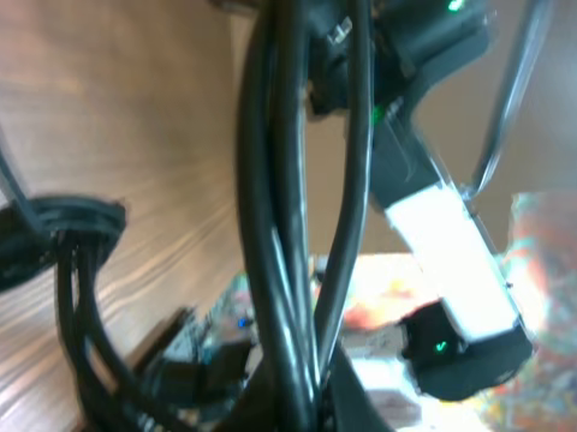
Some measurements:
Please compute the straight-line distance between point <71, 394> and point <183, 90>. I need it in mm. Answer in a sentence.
They're about 468 mm apart.

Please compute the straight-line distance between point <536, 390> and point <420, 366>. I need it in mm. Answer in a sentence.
They're about 2978 mm apart.

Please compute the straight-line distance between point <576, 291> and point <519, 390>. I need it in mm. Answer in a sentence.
They're about 839 mm apart.

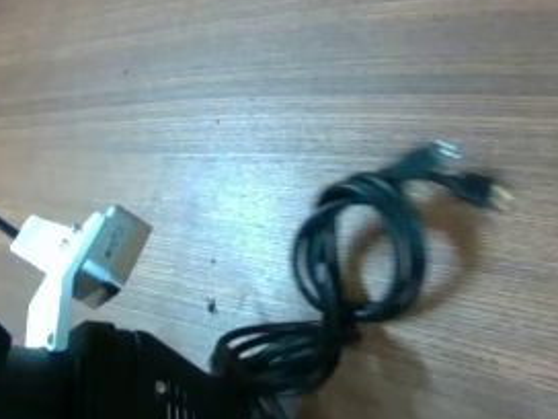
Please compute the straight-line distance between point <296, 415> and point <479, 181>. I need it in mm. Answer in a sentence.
They're about 168 mm apart.

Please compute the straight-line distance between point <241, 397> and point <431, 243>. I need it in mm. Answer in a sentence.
They're about 135 mm apart.

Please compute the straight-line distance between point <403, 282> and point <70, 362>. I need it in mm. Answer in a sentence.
They're about 187 mm apart.

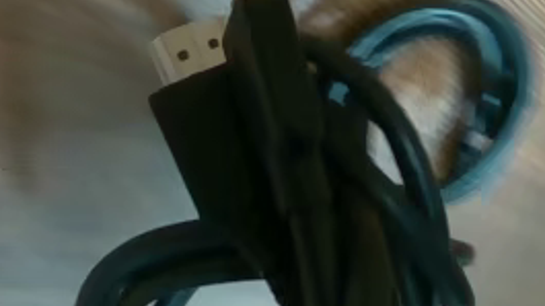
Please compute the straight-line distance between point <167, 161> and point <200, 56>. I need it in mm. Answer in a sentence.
They're about 46 mm apart.

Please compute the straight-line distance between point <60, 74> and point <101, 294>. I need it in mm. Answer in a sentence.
They're about 52 mm apart.

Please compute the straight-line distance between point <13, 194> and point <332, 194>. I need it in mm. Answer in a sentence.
They're about 91 mm apart.

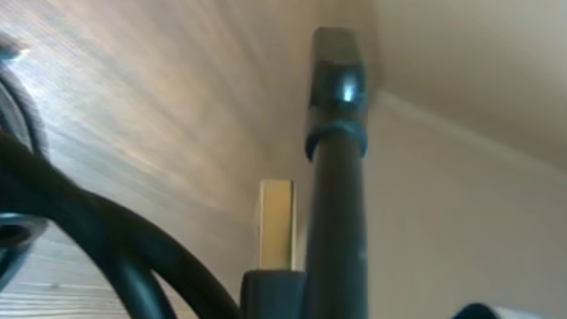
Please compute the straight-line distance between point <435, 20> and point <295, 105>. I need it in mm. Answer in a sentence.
They're about 243 mm apart.

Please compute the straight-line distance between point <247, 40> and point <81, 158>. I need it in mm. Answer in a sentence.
They're about 210 mm apart.

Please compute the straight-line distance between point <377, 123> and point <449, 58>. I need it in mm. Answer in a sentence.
They're about 256 mm apart.

